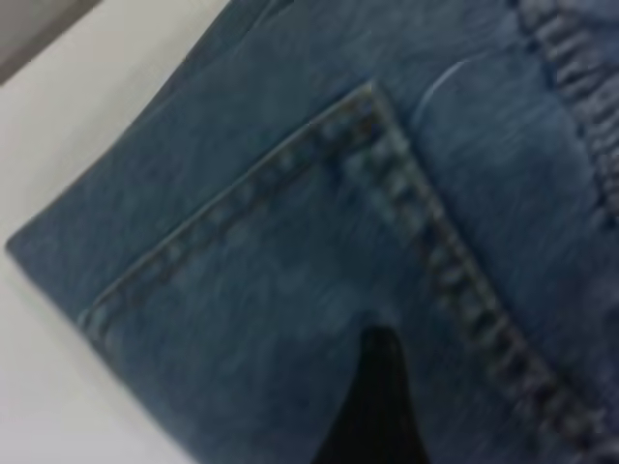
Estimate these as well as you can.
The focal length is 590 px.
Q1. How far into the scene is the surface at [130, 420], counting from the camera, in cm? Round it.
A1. The depth is 20 cm.

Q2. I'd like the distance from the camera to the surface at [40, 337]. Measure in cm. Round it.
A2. Estimated at 20 cm.

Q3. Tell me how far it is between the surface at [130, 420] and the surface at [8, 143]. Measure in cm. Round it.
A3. About 11 cm apart.

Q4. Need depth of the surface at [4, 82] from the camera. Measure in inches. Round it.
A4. The surface at [4, 82] sits about 8 in away.

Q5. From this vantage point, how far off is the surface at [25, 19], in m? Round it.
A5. Close to 0.21 m.

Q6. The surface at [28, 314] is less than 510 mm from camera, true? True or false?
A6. true

